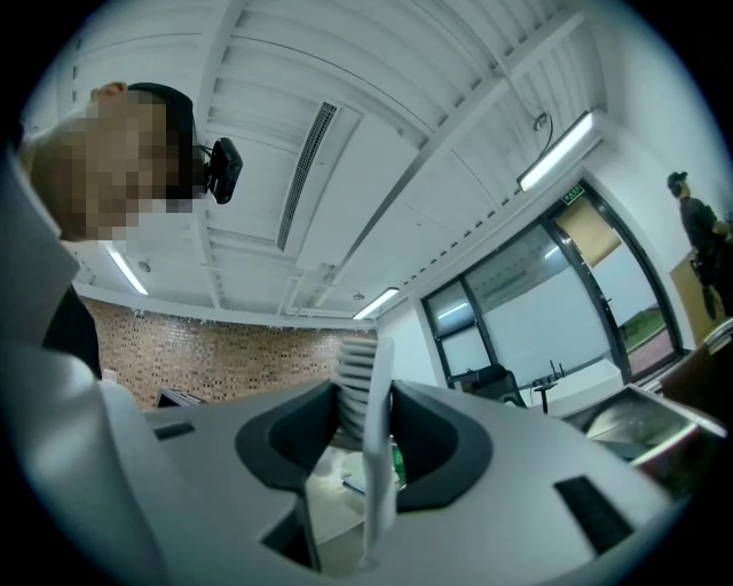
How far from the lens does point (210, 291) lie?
2.318 m

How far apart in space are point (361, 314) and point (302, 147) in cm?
294.7

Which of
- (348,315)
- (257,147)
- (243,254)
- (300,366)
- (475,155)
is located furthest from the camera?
(348,315)

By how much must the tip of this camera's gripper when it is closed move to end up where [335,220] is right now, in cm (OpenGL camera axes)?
(-27.3, 71.5, -142.9)

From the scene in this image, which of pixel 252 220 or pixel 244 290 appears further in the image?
pixel 244 290

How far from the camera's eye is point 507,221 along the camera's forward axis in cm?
206.8

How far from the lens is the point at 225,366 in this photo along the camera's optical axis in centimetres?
243.2

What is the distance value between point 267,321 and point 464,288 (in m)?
3.871

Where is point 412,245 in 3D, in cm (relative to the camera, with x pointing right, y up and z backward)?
(75.5, 72.5, -264.1)

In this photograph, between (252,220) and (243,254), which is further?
(243,254)

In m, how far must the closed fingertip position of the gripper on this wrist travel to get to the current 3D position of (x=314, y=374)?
3.702

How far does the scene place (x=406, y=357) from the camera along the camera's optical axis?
3.491 metres

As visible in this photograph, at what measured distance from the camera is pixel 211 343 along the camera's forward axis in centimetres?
246.7

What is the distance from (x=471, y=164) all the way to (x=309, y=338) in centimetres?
402.2

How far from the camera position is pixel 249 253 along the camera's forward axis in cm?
206.6

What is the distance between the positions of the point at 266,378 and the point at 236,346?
32.11 inches

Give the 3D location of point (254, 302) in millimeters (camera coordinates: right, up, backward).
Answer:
(-2154, -224, -3055)

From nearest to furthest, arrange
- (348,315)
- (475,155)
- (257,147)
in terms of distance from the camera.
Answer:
1. (257,147)
2. (475,155)
3. (348,315)

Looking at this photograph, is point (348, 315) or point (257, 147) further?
point (348, 315)

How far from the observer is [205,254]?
173.0 cm

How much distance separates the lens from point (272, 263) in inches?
91.67

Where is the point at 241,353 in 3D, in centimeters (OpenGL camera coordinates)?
(-228.7, -114.3, -270.4)

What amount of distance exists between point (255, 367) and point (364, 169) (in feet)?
11.329

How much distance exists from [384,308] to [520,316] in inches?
110.33

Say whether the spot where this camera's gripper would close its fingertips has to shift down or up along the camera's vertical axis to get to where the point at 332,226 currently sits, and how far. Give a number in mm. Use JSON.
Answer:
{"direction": "up", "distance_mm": 679}

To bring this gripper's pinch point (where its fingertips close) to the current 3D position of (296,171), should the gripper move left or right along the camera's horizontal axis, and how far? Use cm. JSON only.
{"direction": "left", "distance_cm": 51.3}

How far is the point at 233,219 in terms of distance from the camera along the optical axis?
160.6 cm
